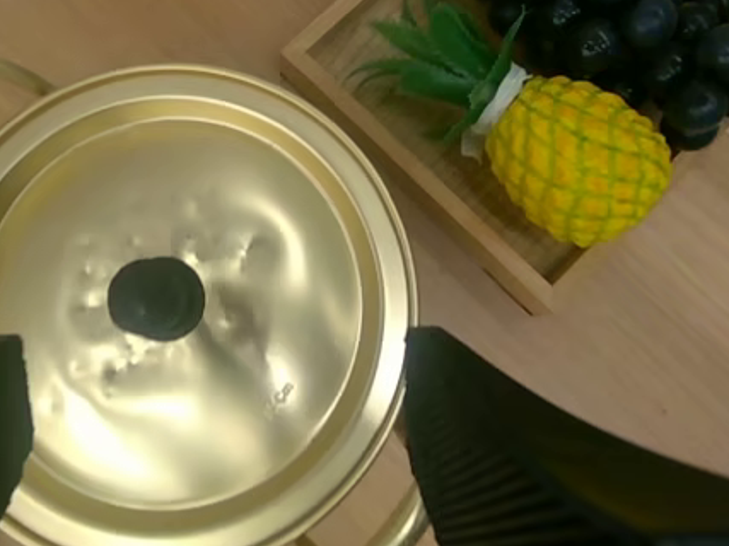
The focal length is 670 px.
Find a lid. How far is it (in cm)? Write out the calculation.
Pixel: (186, 243)
Endpoints: (52, 96), (293, 538)
Span in the image = √((293 − 52)² + (538 − 96)²) = 503 px
True span ≈ 17.0 cm
Distance from the camera = focal length × true span / span in the image = 670 × 17.0 / 503 = 22.6 cm
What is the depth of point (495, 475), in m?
0.08
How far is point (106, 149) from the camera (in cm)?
24.0
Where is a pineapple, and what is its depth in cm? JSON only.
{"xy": [584, 162], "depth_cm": 24.0}
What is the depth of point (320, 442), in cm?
21.5
